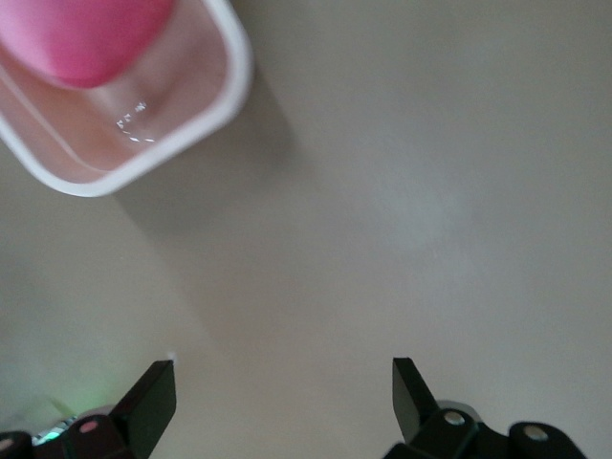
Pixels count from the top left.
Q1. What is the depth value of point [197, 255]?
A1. About 20.3 inches.

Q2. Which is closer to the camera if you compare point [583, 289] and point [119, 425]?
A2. Point [119, 425].

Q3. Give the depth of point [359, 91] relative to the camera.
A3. About 17.5 inches.

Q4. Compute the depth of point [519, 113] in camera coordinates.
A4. About 17.4 inches.

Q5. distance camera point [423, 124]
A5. About 17.8 inches.

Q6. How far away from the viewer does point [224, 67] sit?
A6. About 17.0 inches.

